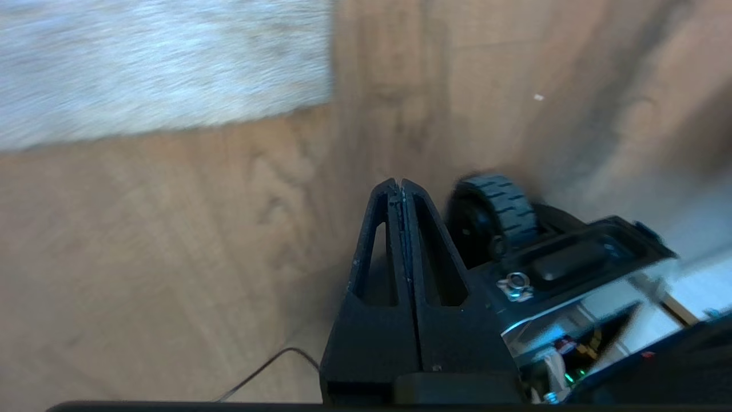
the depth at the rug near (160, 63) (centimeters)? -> 31.0 centimeters
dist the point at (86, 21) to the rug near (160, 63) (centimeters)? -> 5.4 centimeters
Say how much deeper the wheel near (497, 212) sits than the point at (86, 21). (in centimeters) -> 21.6 centimeters
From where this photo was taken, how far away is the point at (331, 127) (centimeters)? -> 43.8 centimeters
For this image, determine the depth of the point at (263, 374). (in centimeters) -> 73.9 centimeters
